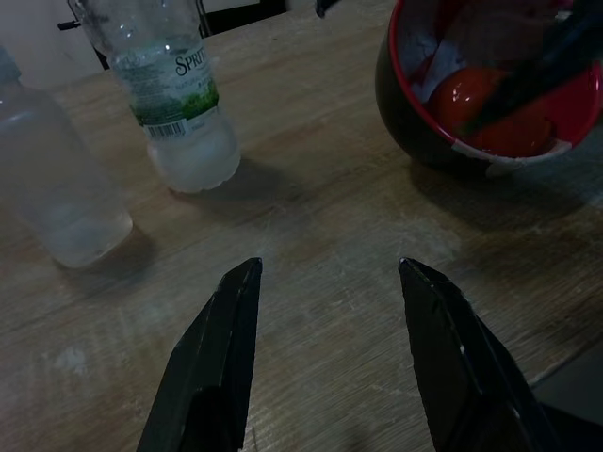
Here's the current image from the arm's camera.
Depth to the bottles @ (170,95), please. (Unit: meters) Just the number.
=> 0.224
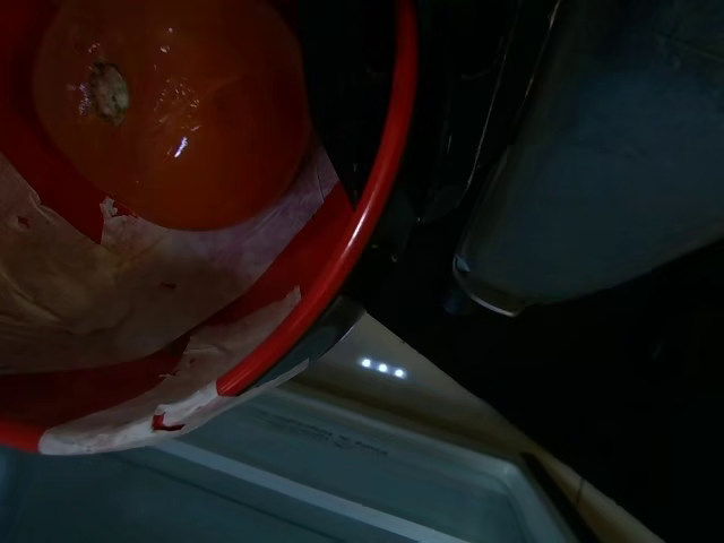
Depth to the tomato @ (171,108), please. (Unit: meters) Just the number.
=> 0.097
